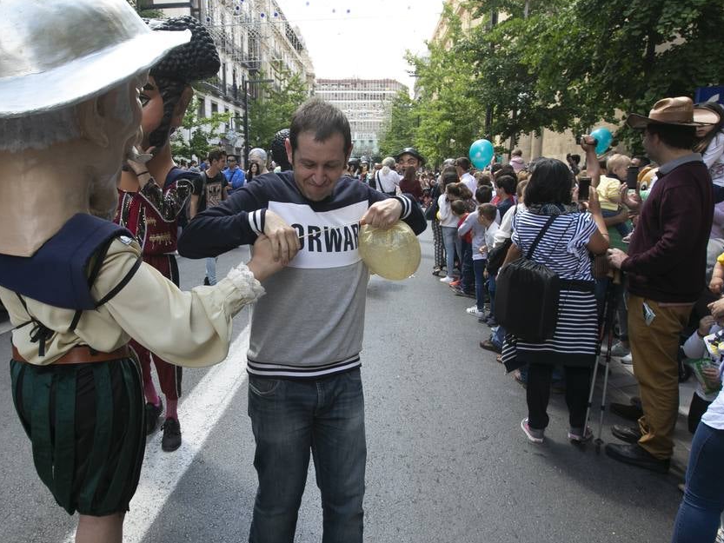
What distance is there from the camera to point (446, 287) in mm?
9354

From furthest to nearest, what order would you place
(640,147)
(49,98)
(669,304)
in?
(640,147) → (669,304) → (49,98)

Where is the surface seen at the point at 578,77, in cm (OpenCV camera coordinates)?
(271, -245, 798)

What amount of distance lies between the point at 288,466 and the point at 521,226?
246 centimetres

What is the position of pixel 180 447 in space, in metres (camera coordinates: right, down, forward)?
(-1.14, 1.10, 3.49)

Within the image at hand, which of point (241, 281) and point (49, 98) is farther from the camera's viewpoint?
point (241, 281)

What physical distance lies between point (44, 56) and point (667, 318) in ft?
11.2

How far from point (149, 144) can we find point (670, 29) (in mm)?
6040

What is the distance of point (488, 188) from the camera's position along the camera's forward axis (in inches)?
315

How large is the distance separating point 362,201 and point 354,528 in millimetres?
1168

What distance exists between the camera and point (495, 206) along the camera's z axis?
706 centimetres

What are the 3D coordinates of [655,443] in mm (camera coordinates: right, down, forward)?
(1744, 1043, 3709)

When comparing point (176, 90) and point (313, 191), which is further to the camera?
point (176, 90)

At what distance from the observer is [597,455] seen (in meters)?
3.85

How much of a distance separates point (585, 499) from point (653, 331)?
1.05 metres

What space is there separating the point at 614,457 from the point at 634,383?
1666 mm

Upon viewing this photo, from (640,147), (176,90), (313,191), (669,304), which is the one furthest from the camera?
(640,147)

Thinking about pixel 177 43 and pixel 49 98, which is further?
pixel 177 43

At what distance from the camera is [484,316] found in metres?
7.37

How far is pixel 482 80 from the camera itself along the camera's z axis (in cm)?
1588

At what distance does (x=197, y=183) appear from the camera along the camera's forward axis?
3419 mm

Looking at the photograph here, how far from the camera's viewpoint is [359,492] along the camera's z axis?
2.08m

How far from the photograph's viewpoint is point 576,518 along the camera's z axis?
10.2 ft
